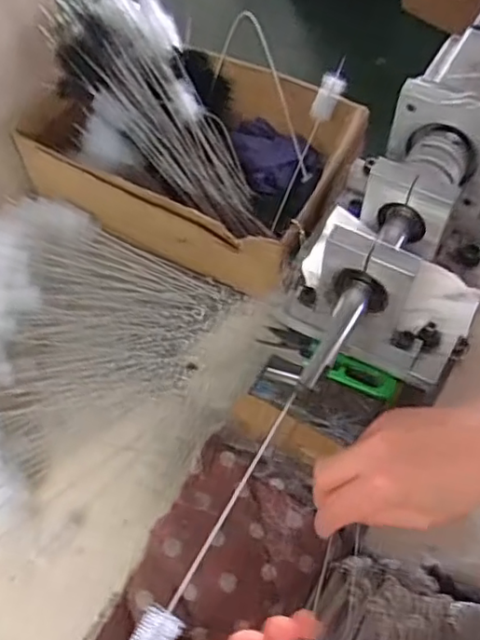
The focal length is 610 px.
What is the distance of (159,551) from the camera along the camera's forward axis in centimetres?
39.2

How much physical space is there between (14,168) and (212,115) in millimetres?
194

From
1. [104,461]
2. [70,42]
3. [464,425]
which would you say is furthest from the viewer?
[70,42]

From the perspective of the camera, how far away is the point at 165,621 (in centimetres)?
29.5

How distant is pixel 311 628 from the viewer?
0.892 feet

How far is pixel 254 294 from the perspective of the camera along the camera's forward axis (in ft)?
1.895

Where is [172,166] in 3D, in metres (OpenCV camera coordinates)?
(-0.062, -0.138, 0.587)

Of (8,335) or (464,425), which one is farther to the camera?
(8,335)

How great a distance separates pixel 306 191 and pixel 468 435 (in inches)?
12.50

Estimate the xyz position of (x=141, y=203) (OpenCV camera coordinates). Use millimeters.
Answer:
(-86, -97, 549)

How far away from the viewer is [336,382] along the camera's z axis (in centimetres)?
48.9

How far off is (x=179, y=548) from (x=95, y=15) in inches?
18.68

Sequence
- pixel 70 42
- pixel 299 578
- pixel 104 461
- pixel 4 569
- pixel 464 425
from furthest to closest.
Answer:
pixel 70 42
pixel 104 461
pixel 4 569
pixel 299 578
pixel 464 425

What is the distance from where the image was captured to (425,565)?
442 millimetres

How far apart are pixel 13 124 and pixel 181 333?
246mm

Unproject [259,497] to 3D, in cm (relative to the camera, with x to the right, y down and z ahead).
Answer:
(1.4, 12.6, 41.7)

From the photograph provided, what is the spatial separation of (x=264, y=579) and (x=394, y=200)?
0.276 m

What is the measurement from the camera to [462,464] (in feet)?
1.102

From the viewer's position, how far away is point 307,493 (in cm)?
41.9

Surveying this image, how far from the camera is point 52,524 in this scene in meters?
0.471

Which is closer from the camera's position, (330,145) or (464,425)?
(464,425)

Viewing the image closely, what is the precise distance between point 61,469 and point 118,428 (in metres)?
0.058

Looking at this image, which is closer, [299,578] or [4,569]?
[299,578]
